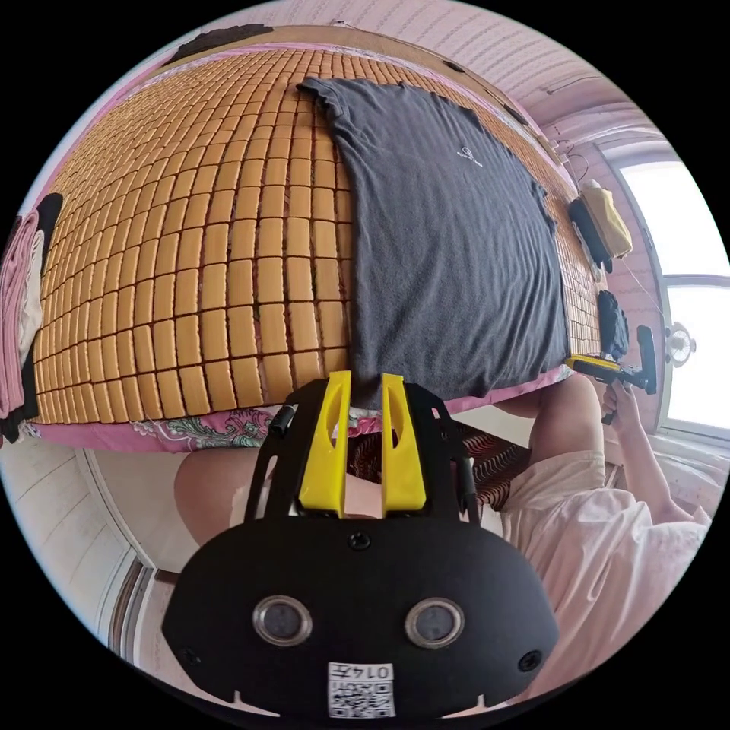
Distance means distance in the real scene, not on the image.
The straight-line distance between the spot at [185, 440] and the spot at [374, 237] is 9.5 inches.
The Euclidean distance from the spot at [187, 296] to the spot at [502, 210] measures 15.7 inches.
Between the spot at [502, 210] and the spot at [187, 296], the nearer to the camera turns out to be the spot at [187, 296].
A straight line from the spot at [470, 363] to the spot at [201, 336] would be 9.4 inches long.
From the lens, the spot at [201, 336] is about 4.9 inches away.
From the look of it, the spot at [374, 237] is 6.3 inches from the camera.
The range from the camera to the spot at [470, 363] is 8.0 inches.
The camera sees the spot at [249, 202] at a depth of 4.9 inches.
